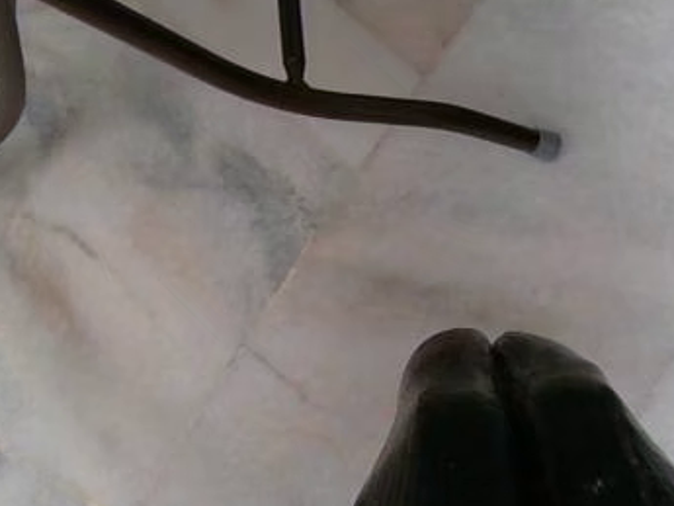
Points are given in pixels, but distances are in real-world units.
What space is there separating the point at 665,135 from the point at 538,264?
0.556 feet

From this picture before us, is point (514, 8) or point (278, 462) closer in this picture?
point (278, 462)

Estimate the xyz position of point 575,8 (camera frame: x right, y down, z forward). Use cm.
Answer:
(23.1, -23.5, 75.6)

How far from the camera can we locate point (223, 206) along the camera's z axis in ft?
2.51

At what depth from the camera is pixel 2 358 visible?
770mm

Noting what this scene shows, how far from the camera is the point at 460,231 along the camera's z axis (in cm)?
71.1

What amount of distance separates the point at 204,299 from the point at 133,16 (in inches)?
11.43

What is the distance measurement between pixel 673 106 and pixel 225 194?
0.43 m

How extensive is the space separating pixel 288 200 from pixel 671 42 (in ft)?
1.28

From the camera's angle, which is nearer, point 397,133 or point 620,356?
point 620,356

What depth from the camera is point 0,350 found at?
773 mm

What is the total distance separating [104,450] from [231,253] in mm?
212

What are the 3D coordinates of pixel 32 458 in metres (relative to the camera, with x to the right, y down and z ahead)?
(-0.276, 0.188, 0.733)

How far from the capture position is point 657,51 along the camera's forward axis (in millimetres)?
728

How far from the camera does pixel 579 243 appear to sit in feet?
2.26

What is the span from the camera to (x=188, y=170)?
2.570 ft

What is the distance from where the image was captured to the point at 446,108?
652 millimetres

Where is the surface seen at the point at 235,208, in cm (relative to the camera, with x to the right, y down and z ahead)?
(-9.4, -4.1, 76.1)

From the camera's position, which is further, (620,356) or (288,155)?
(288,155)

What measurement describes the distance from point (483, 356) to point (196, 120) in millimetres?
742

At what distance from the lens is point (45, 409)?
0.74 meters
